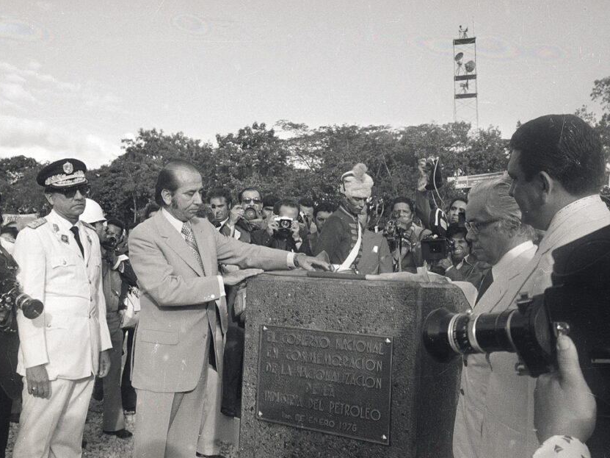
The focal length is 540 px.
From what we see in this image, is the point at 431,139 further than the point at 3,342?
Yes

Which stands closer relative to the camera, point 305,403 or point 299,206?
point 305,403

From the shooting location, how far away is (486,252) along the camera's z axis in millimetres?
2389

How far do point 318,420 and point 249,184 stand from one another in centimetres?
475

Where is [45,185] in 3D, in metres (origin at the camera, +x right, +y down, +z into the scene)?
(-1.63, -0.27, 3.36)

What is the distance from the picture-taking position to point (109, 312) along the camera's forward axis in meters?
4.90

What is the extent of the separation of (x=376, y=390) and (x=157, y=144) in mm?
13675

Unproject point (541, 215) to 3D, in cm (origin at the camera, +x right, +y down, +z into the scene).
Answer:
(78, -5, 182)

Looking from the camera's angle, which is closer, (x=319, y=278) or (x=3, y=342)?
(x=319, y=278)

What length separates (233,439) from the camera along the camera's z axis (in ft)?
15.1

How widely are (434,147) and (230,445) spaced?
1714cm

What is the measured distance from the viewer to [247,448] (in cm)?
238

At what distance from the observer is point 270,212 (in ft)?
22.8

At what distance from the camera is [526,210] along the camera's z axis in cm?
187

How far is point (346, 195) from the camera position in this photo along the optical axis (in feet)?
15.0

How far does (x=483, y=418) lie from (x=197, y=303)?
4.87 feet

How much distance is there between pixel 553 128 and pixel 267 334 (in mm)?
1390

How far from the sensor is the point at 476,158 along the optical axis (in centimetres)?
1457

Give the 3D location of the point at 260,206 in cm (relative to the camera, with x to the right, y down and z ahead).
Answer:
(-50, -25, 609)

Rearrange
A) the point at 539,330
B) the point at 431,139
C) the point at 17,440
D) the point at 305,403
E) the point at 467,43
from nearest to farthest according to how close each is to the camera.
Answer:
the point at 539,330 → the point at 305,403 → the point at 17,440 → the point at 467,43 → the point at 431,139

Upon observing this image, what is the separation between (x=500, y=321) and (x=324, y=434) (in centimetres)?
99

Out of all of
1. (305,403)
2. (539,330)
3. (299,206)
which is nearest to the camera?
(539,330)

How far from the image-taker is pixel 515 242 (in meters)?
2.30
